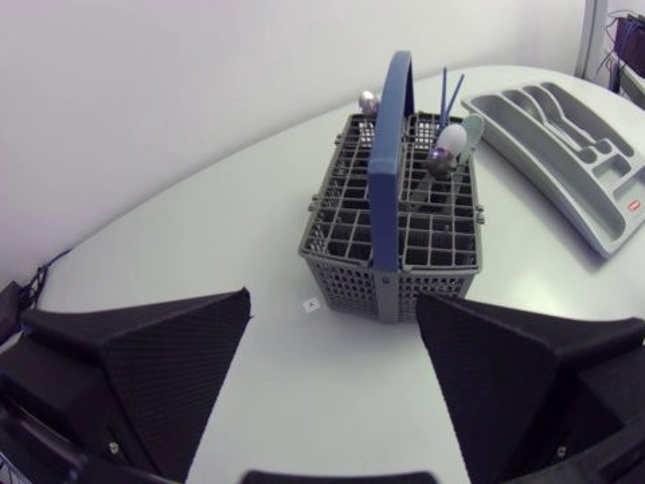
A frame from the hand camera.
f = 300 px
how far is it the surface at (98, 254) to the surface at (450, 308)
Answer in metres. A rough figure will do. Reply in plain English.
The distance is about 0.64 m.
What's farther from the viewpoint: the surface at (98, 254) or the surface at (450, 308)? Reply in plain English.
It's the surface at (98, 254).
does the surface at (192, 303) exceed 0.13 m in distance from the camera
No
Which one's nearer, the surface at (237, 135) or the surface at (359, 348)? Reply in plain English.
The nearer one is the surface at (359, 348).
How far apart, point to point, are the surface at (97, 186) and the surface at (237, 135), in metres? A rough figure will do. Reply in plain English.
~0.31 m
